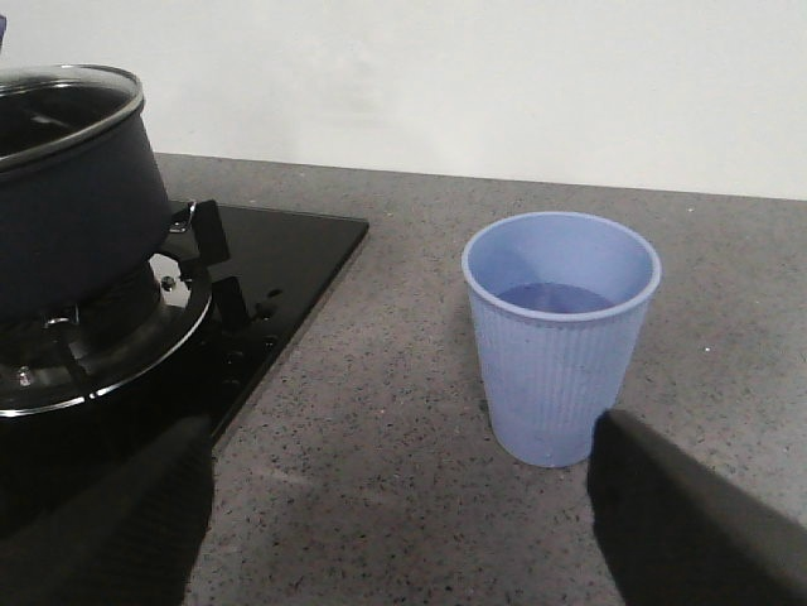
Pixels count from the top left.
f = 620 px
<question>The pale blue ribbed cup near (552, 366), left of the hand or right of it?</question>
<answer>That's right.</answer>
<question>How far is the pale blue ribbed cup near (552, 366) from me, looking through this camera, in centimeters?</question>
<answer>I'd say 25.5 cm.</answer>
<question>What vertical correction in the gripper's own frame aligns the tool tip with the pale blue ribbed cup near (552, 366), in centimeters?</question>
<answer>It's 4.8 cm down.</answer>
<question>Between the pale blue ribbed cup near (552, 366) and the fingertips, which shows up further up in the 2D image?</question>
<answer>In the 2D image, the pale blue ribbed cup near (552, 366) appears further up.</answer>
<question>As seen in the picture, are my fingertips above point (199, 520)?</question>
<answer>Yes.</answer>
